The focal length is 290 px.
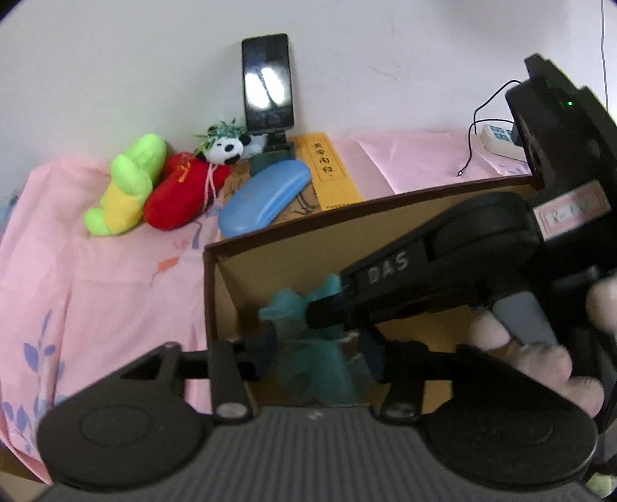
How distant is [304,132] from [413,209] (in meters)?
0.352

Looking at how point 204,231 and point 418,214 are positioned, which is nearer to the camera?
point 418,214

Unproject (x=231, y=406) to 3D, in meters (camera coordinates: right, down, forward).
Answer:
(-0.021, 0.036, 0.061)

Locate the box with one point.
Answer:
[210,278]

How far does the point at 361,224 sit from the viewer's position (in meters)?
0.203

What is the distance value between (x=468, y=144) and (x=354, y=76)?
0.263m

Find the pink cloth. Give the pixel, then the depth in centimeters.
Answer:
[96, 290], 29.1 centimeters

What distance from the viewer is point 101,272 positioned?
12.24 inches

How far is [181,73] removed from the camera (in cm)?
35.9

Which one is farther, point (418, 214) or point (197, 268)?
point (197, 268)

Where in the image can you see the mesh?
(308, 347)

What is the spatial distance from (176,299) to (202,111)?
0.327 metres

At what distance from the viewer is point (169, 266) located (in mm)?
317

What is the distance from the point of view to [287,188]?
1.117 ft

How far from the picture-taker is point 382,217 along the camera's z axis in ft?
0.672

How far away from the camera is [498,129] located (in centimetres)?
48.4

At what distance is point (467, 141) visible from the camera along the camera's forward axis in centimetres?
49.6

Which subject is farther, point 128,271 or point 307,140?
point 307,140

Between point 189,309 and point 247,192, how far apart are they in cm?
14.9

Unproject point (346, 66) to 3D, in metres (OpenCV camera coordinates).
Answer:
(0.047, -0.320, 0.404)
